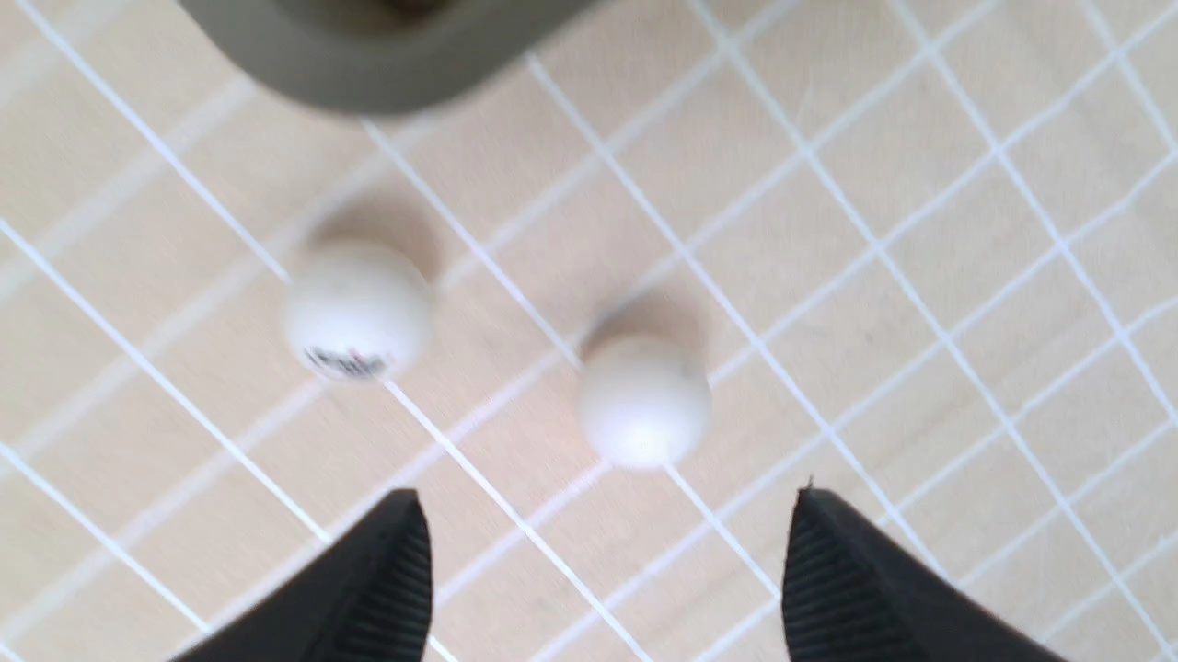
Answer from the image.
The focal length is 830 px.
width of the ball near (644, 398) in scene ... 4 cm
